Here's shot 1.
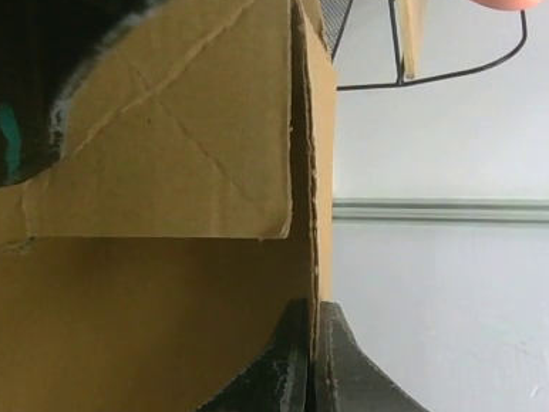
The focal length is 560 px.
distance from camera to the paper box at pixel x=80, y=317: 7.4in.
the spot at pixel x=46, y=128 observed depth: 3.4in.
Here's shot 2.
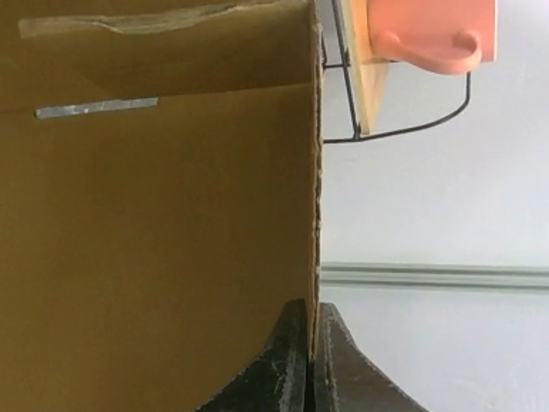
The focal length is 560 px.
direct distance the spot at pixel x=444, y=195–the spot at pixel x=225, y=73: 25.1in.
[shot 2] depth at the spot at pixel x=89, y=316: 7.6in.
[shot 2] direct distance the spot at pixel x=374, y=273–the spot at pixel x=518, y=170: 10.8in.
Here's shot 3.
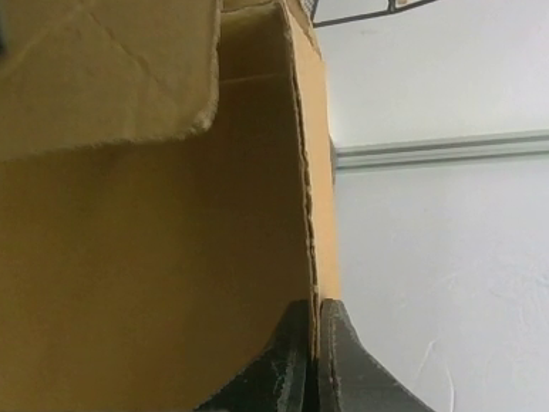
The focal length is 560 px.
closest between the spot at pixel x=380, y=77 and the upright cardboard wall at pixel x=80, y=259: The upright cardboard wall at pixel x=80, y=259.
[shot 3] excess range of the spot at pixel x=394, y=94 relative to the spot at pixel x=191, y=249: 22.2in.
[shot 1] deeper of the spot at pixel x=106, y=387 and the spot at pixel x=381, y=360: The spot at pixel x=381, y=360.
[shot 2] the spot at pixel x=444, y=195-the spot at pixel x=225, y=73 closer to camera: The spot at pixel x=225, y=73.
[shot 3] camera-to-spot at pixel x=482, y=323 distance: 25.2in.
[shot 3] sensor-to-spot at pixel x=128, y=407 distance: 7.2in.
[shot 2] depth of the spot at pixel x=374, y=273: 34.0in.
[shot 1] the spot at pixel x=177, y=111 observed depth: 4.3in.
